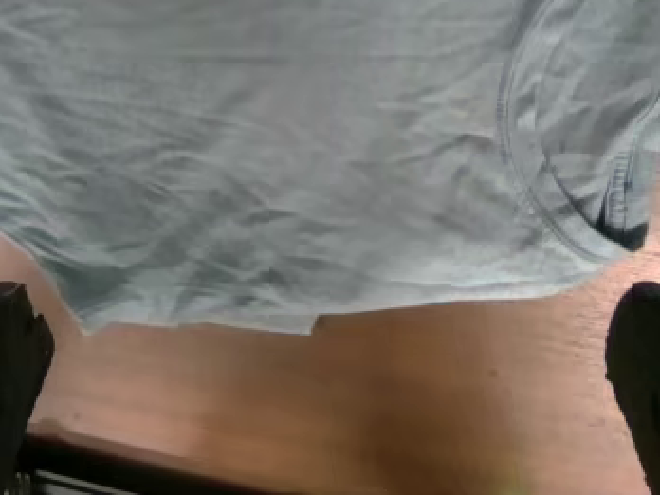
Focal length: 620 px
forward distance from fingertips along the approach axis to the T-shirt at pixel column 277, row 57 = 227 millimetres
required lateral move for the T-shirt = Left
